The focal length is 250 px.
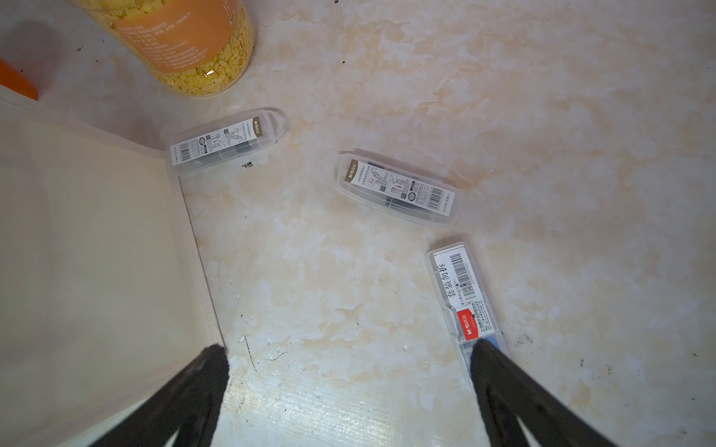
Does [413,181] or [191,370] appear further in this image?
[413,181]

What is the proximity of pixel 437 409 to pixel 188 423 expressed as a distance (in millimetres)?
234

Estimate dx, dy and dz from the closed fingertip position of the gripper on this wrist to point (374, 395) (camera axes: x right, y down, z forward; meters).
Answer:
(0.024, 0.112, 0.149)

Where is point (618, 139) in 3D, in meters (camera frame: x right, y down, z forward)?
(0.290, -0.077, 0.269)

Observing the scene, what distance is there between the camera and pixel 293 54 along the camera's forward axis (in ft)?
1.076

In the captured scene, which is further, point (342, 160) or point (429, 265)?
point (342, 160)

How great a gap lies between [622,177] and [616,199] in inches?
0.95

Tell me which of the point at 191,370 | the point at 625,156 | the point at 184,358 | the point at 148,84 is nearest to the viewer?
the point at 191,370

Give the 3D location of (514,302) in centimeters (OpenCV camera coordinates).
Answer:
(16.3, 7.9, 24.8)

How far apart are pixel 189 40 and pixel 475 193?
0.331 meters

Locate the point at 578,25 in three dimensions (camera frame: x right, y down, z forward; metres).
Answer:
(0.274, -0.213, 0.299)

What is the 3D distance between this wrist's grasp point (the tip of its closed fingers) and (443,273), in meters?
0.175

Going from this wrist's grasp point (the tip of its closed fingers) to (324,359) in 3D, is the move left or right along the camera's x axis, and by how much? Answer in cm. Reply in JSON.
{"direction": "left", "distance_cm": 2.6}

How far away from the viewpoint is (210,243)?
0.290 metres

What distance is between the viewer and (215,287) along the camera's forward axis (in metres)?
0.280

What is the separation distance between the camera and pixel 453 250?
0.248 meters

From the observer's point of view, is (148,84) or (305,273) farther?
(148,84)

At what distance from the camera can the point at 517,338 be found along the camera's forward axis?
242 mm

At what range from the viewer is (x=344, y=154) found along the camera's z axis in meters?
0.295

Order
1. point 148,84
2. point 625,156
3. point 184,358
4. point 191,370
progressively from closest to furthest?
1. point 191,370
2. point 184,358
3. point 625,156
4. point 148,84

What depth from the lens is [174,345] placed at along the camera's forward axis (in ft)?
0.756

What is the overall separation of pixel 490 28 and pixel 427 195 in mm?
223

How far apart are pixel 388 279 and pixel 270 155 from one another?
19.4cm

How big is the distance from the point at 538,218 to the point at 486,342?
22.5cm

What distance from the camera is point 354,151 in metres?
0.295

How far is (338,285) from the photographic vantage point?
267mm

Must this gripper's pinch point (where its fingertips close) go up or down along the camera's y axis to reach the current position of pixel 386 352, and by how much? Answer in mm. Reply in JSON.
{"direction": "down", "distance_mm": 77}
